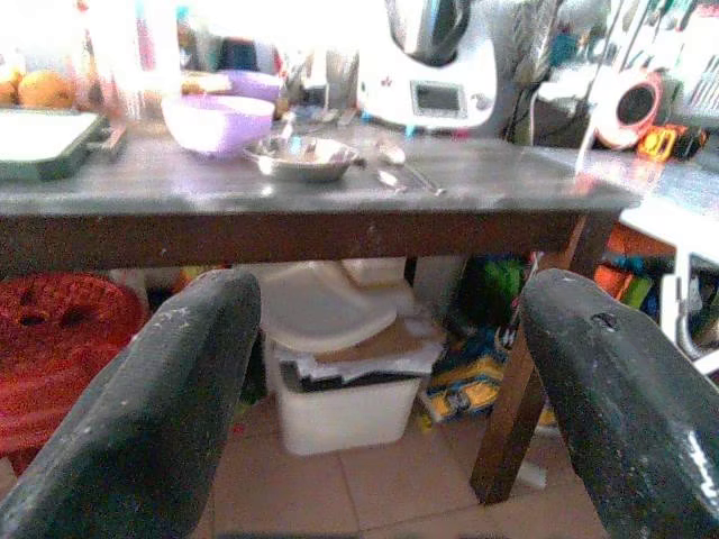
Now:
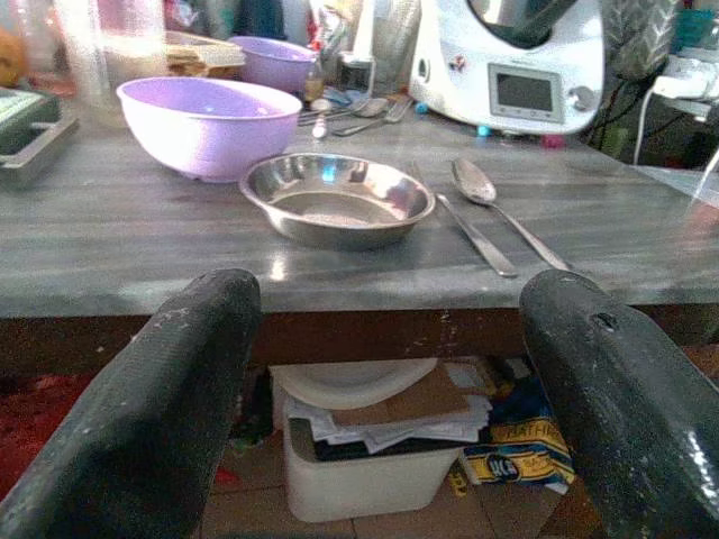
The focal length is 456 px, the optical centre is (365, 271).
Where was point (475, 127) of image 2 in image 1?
[404, 127]
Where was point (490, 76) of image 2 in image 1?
[412, 89]
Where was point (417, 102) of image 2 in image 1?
[362, 112]
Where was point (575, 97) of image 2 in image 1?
[476, 99]
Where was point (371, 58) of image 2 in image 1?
[325, 82]
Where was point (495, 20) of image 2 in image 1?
[413, 50]
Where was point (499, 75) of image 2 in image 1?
[418, 88]
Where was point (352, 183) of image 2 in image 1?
[308, 152]
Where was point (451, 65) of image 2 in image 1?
[382, 82]
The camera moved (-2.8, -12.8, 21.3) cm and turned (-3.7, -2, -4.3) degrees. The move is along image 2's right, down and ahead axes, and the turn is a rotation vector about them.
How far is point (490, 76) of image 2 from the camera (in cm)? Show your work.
In image 1: (412, 89)
Lens distortion: small
With the camera's turn undone = (412, 89) rotated by (3.7, 2, 4.3) degrees = (445, 58)
Disparity in x = 445 - 490 = -45 px
Pixels from centre = 445 - 365 = 80 px
Depth = (focal length · move right - pixels from centre · move ahead) / disparity = (456 · (-2.8) - 80 · 21.3) / (-45) = (-1276.8 - 1704) / (-45) = -2980.8 / (-45) = 66.2 cm
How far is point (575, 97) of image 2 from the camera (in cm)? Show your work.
In image 1: (476, 99)
Lens distortion: small
With the camera's turn undone = (476, 99) rotated by (3.7, 2, 4.3) degrees = (510, 72)
Disparity in x = 510 - 575 = -65 px
Pixels from centre = 510 - 365 = 145 px
Depth = (focal length · move right - pixels from centre · move ahead) / disparity = (456 · (-2.8) - 145 · 21.3) / (-65) = (-1276.8 - 3088.5) / (-65) = -4365.3 / (-65) = 67.2 cm
